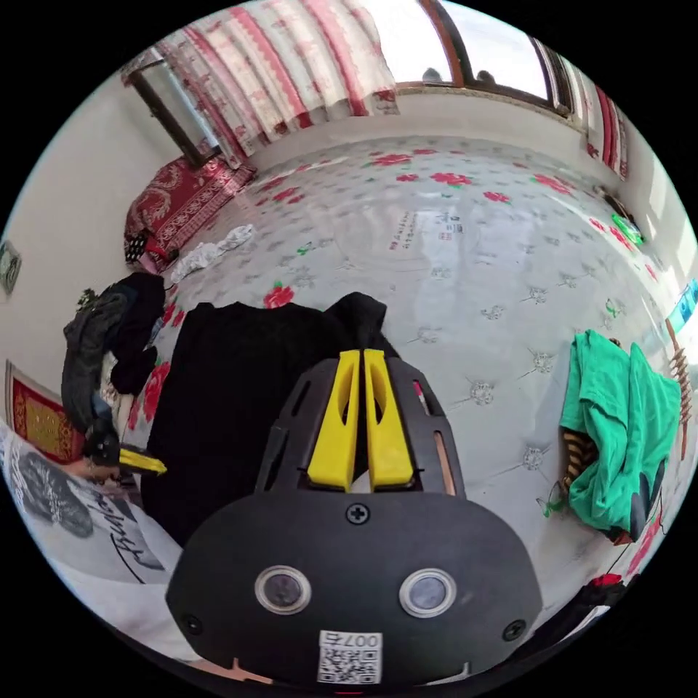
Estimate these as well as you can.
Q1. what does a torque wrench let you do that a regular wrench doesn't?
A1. it lets you tighten a bolt or nut to a specific torque so you don't over- or under-tighten it.

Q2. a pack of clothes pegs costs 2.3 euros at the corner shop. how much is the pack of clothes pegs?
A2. the pack of clothes pegs costs 2.3 euros.

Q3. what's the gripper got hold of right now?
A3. nothing that i can see

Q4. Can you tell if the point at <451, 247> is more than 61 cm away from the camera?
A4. No.

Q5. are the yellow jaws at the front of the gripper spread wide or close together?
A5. close together

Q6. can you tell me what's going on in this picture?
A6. it's a fisheye view from a gripper with yellow jaws over a shiny floral-patterned surface with clothes lying around, and there are curtains and windows at the back of the room.

